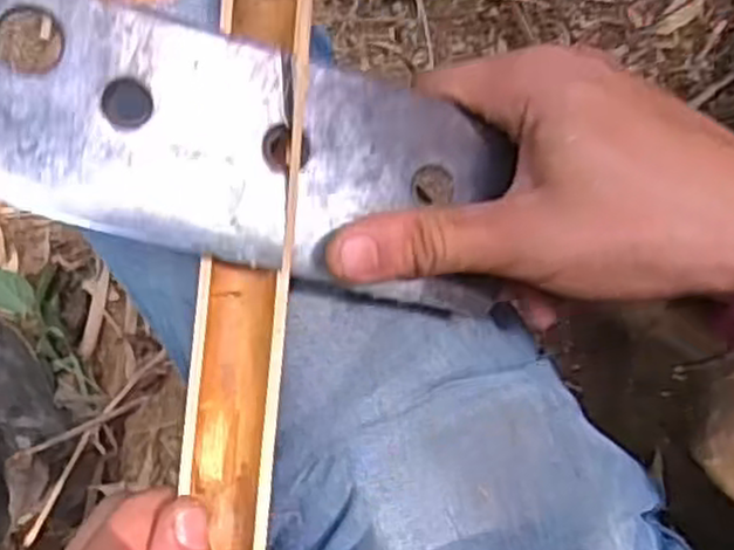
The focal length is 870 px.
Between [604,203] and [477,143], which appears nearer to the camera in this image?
[604,203]

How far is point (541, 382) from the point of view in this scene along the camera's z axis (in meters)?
0.334

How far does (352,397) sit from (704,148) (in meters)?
0.139

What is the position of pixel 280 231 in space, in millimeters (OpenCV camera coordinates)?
(-29, -14, 285)

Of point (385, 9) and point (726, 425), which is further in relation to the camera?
point (385, 9)

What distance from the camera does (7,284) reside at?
35.03 inches

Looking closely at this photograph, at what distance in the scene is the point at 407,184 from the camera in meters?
0.302

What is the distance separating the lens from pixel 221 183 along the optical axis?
0.912 ft

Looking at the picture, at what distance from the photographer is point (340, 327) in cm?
31.6

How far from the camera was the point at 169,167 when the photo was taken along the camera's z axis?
0.272m

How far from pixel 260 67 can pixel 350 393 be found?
0.121 m

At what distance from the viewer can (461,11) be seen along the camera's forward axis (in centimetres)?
73.8

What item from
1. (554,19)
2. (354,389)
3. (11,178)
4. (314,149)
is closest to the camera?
(11,178)

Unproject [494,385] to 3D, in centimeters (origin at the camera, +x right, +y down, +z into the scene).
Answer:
(4.6, 4.1, 33.0)

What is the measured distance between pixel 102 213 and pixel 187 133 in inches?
1.46

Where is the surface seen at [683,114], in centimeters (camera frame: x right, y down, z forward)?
(9.3, -4.8, 27.9)

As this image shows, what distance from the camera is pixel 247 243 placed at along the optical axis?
0.923 feet

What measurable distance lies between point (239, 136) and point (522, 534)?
184mm

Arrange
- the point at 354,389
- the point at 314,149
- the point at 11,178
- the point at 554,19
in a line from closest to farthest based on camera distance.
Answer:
the point at 11,178
the point at 314,149
the point at 354,389
the point at 554,19

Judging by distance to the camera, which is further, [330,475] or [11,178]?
[330,475]

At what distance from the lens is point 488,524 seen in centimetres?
33.6

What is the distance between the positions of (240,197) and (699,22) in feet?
1.557

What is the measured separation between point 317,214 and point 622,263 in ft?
0.307
